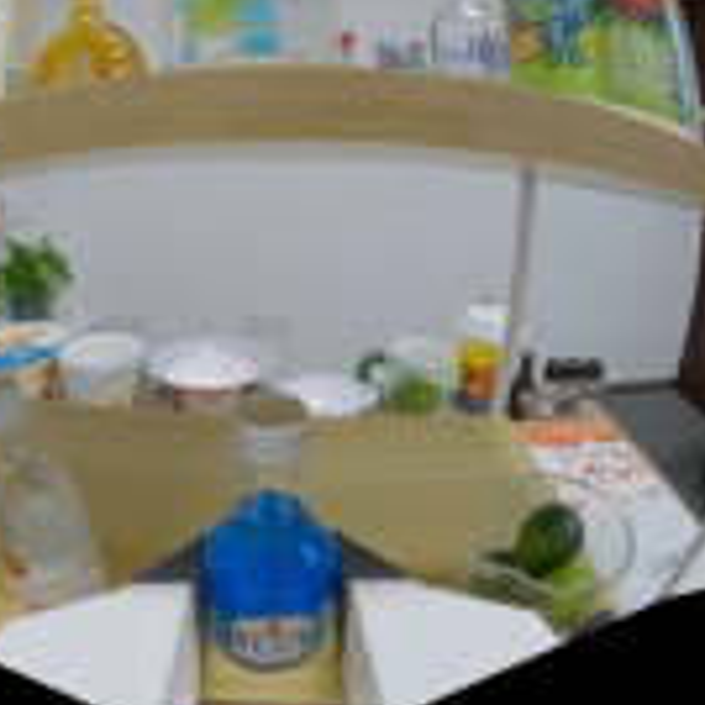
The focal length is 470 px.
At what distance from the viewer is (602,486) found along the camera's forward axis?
478 mm

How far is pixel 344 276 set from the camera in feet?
6.42

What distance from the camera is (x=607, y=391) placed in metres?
2.37

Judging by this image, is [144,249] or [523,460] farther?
[144,249]

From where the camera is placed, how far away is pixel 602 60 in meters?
0.07

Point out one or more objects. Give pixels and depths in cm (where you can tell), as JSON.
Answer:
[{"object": "clear bottle", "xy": [34, 518]}, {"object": "wooden counter", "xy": [407, 491], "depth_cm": 23.5}, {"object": "plant", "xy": [23, 281], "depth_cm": 109.2}, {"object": "green mug", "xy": [413, 370], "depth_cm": 55.9}]

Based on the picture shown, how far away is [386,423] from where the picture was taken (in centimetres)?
29.9

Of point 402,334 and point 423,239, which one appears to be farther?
point 402,334

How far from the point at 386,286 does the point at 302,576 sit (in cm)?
192.3

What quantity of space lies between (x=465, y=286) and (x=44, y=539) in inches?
80.65

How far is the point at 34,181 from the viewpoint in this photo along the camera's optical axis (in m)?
1.47

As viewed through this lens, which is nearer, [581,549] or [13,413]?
[13,413]

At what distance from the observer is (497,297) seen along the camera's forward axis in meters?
2.07

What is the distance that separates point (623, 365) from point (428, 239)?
1.45 metres

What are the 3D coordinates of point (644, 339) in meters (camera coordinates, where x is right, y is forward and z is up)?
(1.747, 2.291, 0.037)

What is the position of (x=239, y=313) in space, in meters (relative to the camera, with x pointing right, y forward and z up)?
(-0.493, 1.971, 0.172)

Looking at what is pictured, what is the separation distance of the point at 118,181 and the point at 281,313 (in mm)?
927

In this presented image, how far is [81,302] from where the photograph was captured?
6.109 ft
